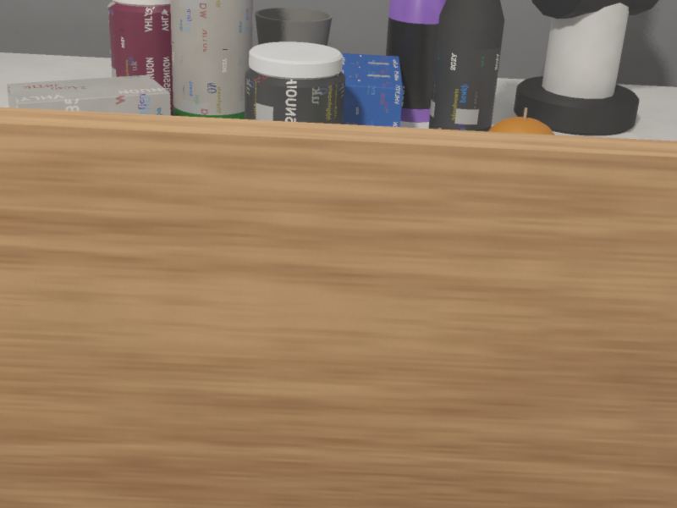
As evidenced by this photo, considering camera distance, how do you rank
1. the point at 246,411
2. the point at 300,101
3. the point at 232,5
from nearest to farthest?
the point at 246,411 → the point at 300,101 → the point at 232,5

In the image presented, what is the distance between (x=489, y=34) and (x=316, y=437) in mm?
538

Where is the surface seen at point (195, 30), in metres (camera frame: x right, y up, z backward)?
(-0.130, 0.202, -0.813)

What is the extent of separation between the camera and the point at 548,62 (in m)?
1.012

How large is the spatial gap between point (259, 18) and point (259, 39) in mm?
25

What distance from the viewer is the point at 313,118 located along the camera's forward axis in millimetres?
736

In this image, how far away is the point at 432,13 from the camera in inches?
37.47

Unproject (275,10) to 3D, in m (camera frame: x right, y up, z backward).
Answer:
(-0.072, 0.276, -1.021)

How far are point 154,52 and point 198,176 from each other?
59.2 cm

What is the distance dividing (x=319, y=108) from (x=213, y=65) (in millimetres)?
145

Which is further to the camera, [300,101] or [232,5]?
[232,5]

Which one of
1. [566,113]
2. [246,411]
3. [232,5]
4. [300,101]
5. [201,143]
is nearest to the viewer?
[201,143]

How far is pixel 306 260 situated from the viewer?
33.7 centimetres

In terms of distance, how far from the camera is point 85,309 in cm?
34.6

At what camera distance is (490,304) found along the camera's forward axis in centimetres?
34.4

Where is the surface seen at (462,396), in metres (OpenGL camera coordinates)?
(0.050, -0.057, -0.362)

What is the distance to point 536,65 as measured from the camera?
4.425 ft

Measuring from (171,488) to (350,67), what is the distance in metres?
0.609

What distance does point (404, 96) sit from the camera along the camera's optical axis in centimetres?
98.9

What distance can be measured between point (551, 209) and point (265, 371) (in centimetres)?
12.7

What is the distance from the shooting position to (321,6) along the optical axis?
1.314 metres

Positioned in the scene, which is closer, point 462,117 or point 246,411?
point 246,411

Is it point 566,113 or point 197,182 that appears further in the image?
point 566,113
